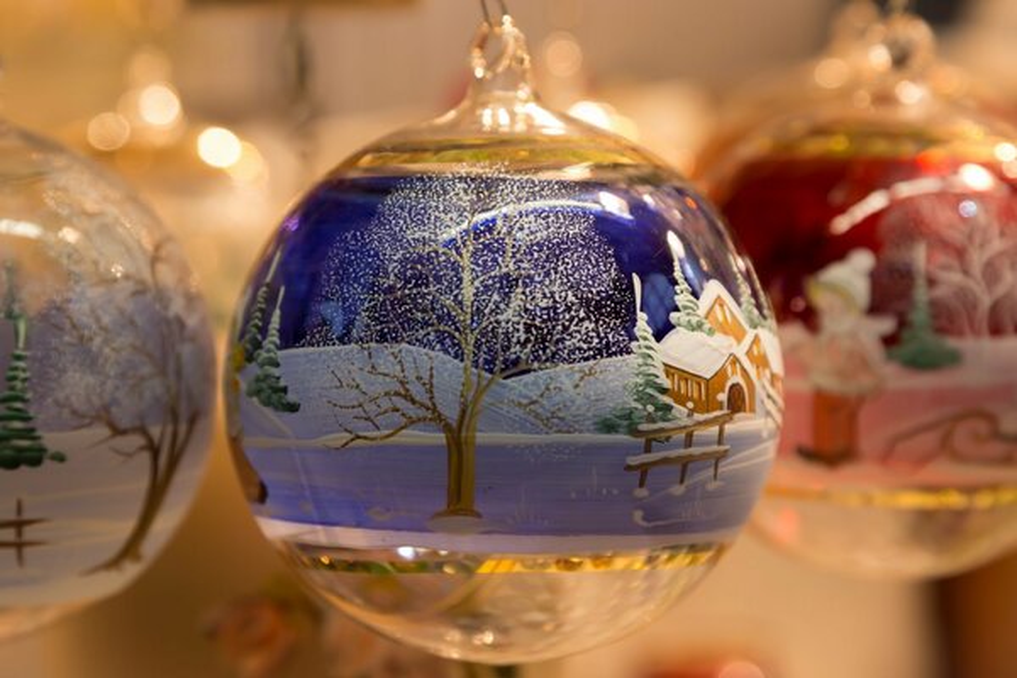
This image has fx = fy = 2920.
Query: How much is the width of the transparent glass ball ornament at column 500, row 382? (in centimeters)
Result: I'd put it at 8.0 cm.
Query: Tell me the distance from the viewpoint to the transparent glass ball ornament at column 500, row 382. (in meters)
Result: Estimated at 0.411 m.
